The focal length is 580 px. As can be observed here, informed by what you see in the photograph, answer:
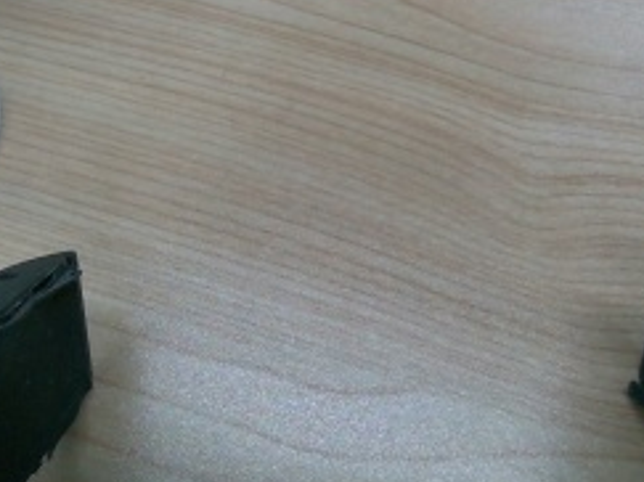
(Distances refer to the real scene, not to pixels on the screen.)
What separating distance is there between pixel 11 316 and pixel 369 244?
0.201ft

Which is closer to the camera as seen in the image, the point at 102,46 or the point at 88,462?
the point at 88,462

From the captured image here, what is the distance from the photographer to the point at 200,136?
11.7 centimetres

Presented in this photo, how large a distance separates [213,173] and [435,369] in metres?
0.056

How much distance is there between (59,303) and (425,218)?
0.215 ft

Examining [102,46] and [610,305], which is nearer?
[610,305]

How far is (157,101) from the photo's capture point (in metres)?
0.121

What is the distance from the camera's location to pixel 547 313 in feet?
0.332

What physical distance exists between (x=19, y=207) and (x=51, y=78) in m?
0.033

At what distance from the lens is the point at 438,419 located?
9.3cm

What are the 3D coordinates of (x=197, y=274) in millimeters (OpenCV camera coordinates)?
(-22, 6, 104)

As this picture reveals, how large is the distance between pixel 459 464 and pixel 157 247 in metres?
0.064

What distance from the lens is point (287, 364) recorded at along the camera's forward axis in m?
0.097

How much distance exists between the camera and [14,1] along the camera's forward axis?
135mm

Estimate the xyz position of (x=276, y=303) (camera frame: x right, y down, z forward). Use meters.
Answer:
(-0.008, 0.011, 0.101)

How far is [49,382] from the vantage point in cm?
7.2

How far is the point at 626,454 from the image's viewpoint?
0.091 meters

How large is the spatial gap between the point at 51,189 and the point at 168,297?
34mm

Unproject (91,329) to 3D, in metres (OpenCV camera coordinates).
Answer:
(-0.040, 0.015, 0.099)

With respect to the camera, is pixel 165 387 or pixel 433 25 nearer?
pixel 165 387

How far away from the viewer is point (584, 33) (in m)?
0.132
